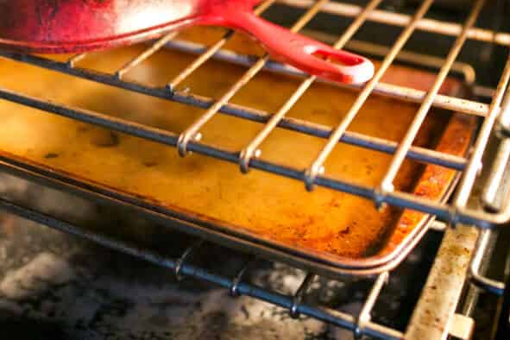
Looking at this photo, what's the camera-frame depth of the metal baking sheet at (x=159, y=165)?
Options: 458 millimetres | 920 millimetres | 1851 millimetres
920 millimetres
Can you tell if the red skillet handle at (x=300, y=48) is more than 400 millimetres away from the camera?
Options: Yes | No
Yes
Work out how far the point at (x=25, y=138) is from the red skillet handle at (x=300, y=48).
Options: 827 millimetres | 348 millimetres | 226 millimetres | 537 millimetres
226 millimetres
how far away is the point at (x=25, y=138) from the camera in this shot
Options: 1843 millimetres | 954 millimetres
954 millimetres
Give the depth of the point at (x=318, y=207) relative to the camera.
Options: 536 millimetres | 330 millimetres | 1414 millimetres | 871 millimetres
871 millimetres
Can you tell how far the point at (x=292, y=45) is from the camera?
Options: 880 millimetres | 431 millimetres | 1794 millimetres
880 millimetres
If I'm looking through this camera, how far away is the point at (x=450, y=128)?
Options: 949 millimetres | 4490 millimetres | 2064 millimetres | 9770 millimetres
949 millimetres
